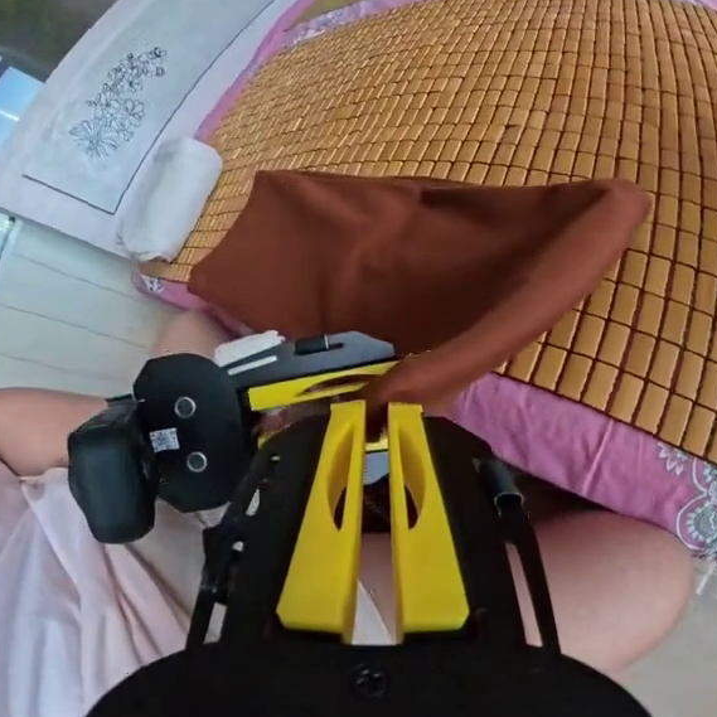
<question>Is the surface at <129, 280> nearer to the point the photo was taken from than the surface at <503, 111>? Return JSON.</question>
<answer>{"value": false}</answer>
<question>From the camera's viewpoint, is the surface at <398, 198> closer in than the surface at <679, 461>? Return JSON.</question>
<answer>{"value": false}</answer>
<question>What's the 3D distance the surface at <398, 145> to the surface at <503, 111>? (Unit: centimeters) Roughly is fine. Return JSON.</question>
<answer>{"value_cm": 15}</answer>
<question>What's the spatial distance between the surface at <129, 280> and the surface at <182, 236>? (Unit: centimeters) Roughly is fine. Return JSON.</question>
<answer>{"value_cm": 61}</answer>
